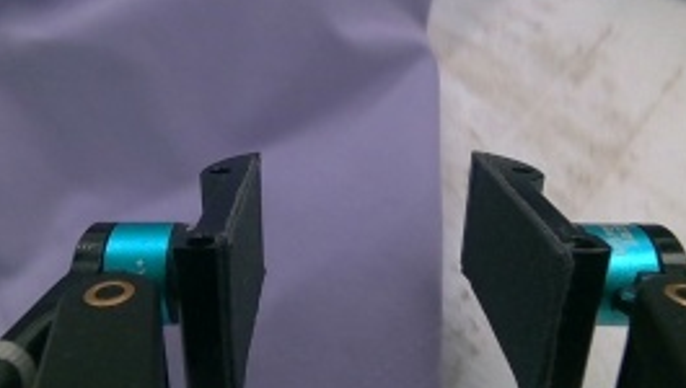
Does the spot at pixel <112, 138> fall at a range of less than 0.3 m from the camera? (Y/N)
Y
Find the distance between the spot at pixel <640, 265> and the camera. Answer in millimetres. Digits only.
79
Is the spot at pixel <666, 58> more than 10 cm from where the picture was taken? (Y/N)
Y
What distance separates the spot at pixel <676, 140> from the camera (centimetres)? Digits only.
15.3
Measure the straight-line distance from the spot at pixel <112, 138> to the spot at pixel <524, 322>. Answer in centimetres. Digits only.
9.7
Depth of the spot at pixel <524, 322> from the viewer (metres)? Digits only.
0.084
